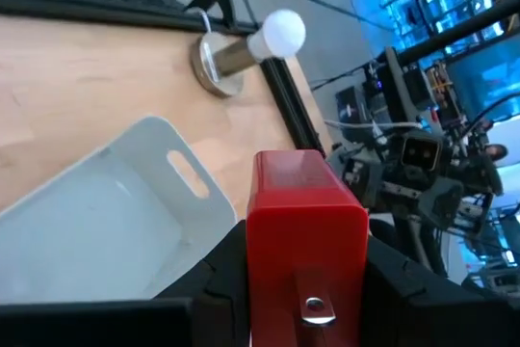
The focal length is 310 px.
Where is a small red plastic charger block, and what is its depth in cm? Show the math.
Position in the image: (306, 222)
Endpoints: (246, 248), (366, 248)
Size in pixels = 366 - 246 = 120 px
Actual size ~ 2.8 cm
Depth = focal length * actual size / size in pixels = 310 * 2.8 / 120 = 7.2 cm
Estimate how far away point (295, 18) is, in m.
0.398
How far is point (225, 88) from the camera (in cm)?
47.0
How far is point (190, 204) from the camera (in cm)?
32.6
